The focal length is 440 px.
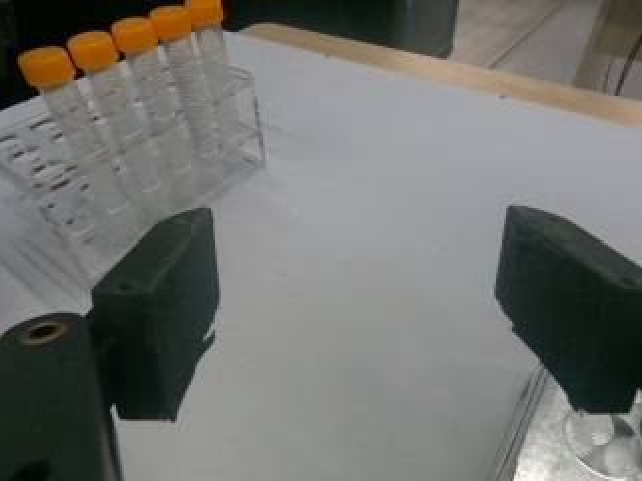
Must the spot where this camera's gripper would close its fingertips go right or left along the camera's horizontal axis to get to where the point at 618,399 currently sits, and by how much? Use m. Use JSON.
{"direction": "right", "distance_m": 0.042}

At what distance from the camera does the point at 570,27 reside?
8.046ft

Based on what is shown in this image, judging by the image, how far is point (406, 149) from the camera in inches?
13.71

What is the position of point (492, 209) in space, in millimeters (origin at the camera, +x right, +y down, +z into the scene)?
(115, -21, 292)

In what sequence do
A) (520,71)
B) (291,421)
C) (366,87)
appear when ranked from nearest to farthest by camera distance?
(291,421), (366,87), (520,71)

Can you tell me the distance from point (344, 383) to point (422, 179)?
171 mm

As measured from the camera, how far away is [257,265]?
0.265 meters

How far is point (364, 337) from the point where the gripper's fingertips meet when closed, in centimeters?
12.1

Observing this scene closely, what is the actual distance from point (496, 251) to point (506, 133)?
143 millimetres

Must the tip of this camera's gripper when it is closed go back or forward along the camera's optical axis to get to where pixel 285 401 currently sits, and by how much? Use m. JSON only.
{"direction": "forward", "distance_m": 0.089}

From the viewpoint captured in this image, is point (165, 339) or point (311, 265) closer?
point (165, 339)

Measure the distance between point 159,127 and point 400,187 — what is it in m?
0.164

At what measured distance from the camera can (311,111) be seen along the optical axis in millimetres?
401

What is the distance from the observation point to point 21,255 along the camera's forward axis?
0.281 meters

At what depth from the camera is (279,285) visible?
0.829ft

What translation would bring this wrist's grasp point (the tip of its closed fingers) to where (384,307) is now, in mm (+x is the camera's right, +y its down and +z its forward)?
(24, 30, 125)

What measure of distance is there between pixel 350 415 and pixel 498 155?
0.237 m

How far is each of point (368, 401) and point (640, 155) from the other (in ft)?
0.959

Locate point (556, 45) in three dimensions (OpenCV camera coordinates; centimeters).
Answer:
(124.4, -103.2, 226.7)

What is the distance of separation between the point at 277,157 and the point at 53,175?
16.5 cm

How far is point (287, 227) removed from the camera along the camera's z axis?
0.288 meters

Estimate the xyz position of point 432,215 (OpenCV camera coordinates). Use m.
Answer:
(0.074, -0.017, 0.290)

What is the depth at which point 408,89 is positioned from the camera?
1.395ft

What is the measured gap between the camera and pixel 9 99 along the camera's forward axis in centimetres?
59.3

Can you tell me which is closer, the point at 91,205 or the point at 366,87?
the point at 91,205

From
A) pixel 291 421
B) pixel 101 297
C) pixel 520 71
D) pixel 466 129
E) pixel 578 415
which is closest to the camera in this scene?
pixel 101 297

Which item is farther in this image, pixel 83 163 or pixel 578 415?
pixel 83 163
